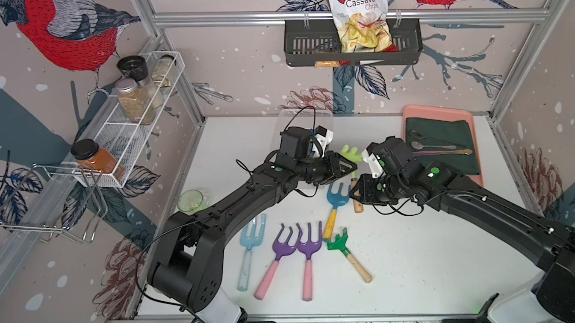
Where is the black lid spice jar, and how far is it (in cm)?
(136, 68), 73.6 cm
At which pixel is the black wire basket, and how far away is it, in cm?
(306, 41), 96.4 cm
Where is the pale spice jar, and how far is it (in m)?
(162, 73), 0.852 m
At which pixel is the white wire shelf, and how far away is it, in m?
(105, 158), 0.635 m
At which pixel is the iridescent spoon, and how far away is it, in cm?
(468, 151), 110.5 cm
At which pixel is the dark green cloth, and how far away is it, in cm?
(448, 145), 113.2 cm
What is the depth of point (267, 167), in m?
0.663
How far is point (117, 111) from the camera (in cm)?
75.2
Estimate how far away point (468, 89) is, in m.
1.221
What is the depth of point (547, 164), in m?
0.981
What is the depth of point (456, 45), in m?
1.079
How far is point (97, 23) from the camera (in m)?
0.767
